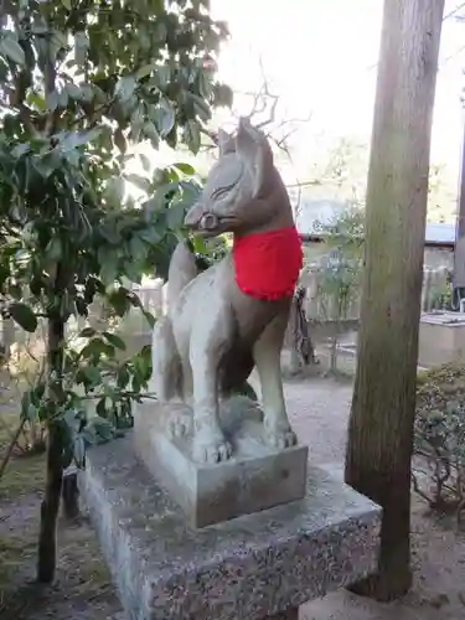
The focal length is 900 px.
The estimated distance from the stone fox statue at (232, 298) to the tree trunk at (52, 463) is 1.0 m.
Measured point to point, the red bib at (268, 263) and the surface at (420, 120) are 1.2 m apart.
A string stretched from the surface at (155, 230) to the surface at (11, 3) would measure 0.7 m.
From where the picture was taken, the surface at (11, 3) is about 2.2 m away.
